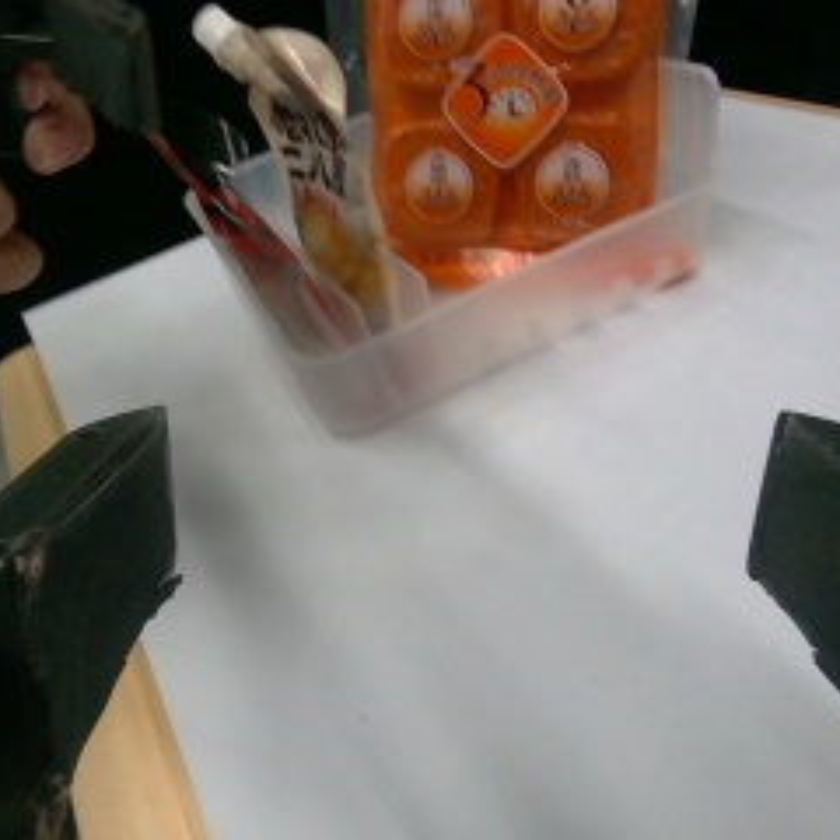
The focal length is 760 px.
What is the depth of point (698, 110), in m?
0.358
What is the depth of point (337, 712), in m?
0.245
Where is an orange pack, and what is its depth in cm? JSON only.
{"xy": [516, 82], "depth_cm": 37.1}
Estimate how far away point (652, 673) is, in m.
0.229
